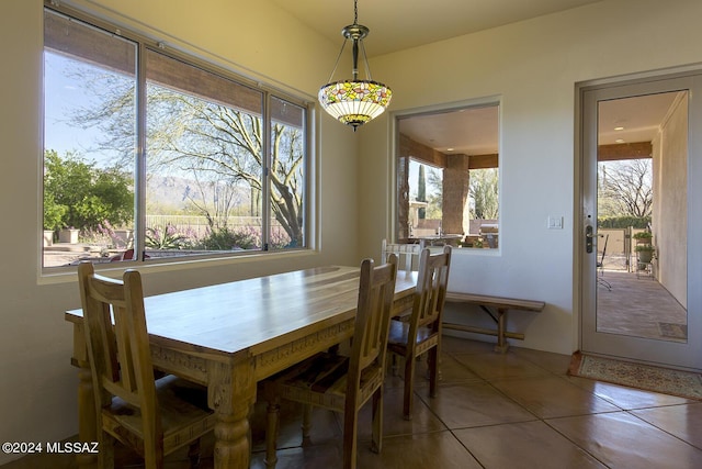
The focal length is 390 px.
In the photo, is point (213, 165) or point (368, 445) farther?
point (213, 165)

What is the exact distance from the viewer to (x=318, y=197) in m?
4.05

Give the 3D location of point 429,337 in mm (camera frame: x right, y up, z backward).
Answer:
(495, -651, -2469)

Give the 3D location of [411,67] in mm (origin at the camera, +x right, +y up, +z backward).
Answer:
(656, 1796, -4211)

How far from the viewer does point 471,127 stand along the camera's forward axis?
13.5 ft

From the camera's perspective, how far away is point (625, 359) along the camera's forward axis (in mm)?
3320

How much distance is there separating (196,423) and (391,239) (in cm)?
326

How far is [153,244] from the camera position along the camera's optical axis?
2654mm

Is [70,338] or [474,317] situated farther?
[474,317]

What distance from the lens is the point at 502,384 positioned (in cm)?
281

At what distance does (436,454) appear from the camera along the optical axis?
1.95 meters

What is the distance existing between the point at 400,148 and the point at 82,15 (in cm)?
310

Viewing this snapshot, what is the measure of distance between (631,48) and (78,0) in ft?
13.0

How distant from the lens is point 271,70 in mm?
3426

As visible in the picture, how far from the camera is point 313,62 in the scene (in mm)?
3924

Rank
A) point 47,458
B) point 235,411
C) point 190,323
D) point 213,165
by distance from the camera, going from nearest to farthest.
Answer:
point 235,411 < point 190,323 < point 47,458 < point 213,165

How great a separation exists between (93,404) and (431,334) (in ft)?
6.00

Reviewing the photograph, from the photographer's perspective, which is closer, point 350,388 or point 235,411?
point 235,411

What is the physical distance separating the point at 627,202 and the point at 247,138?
3.34 m

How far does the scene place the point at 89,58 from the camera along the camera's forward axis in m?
2.30

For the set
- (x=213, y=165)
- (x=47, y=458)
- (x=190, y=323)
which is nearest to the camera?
(x=190, y=323)

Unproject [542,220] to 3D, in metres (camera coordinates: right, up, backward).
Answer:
(1.74, 0.13, -3.56)

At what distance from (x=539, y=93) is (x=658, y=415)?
2.67 m
